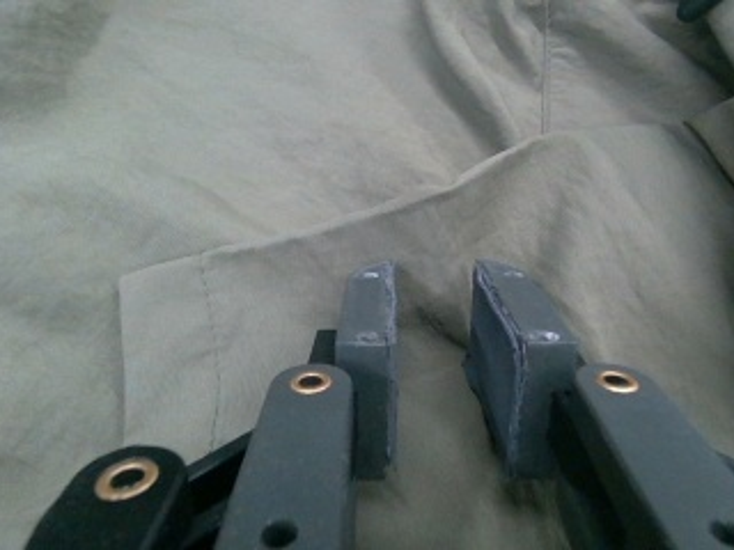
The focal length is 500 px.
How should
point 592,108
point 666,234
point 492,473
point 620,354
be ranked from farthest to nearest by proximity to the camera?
1. point 592,108
2. point 666,234
3. point 620,354
4. point 492,473

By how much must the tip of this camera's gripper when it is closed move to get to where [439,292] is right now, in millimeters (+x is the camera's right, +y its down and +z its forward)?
(4, -2, 20)

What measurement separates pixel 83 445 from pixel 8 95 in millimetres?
134

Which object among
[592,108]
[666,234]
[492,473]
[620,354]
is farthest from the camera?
[592,108]

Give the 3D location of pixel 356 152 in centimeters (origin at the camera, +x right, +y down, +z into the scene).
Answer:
(-0.3, -4.0, 16.1)

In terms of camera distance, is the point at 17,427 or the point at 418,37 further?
the point at 418,37

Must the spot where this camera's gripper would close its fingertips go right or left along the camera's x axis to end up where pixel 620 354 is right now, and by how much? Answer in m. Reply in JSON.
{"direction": "right", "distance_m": 0.047}

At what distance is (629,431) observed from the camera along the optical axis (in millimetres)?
60

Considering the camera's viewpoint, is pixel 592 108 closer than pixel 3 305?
No

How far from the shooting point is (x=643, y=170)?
160 millimetres

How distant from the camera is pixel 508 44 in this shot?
178mm

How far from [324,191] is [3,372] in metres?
0.09

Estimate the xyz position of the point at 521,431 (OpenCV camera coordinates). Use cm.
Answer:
(2.5, 2.5, 7.9)

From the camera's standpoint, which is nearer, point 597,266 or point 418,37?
point 597,266

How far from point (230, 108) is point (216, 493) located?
13.7 centimetres

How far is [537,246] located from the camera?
0.466 ft

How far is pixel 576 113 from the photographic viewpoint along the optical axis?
17.0 cm

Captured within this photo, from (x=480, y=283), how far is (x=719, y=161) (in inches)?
4.72

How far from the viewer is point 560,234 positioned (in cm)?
14.3

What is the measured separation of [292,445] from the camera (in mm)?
61

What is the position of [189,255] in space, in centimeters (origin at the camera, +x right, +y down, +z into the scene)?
(-4.6, -0.5, 13.1)

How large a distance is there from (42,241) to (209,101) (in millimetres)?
72

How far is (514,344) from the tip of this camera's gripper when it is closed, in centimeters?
3.6

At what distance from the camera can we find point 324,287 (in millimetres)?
129

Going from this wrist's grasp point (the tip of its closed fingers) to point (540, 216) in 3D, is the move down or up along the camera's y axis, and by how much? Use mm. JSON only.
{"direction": "up", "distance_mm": 24}

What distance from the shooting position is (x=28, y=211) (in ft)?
0.46

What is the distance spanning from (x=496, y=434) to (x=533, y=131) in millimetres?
115
